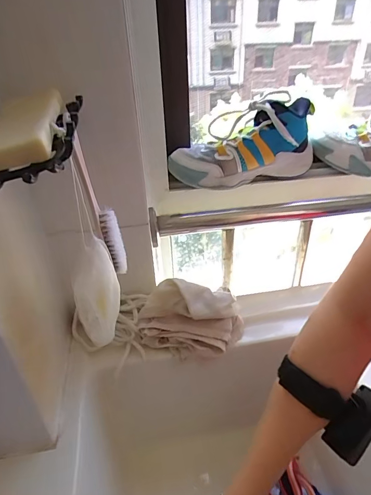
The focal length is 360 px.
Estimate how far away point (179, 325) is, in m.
0.45
